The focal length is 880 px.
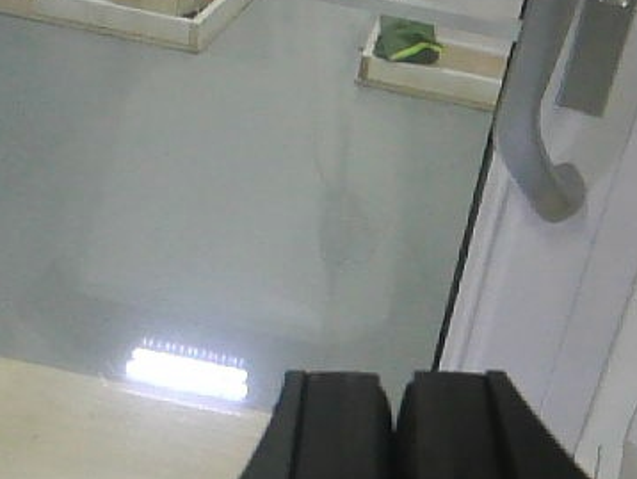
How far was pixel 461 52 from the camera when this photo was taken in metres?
0.483

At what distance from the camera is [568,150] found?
0.487 metres

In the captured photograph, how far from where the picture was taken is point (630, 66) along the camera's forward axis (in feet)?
1.537

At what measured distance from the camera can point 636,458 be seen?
23.01 inches

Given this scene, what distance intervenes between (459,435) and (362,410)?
0.040 ft

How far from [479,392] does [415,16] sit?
1.307 feet

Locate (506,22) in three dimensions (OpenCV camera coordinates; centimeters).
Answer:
(10.2, -11.9, 47.1)

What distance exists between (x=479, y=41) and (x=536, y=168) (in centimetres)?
7.7

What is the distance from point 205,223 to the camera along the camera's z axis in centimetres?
57.4

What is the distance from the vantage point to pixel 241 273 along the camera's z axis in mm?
590

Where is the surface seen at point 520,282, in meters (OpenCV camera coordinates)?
(0.122, 0.026, 0.528)

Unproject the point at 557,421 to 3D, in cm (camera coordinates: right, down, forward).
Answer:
(15.7, 11.9, 57.4)

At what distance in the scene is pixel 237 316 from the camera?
60.9cm

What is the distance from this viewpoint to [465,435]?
99mm

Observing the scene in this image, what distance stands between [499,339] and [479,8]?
0.207m

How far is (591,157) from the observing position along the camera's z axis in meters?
0.486

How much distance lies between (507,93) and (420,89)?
0.062 m

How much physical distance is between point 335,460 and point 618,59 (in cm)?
42.4
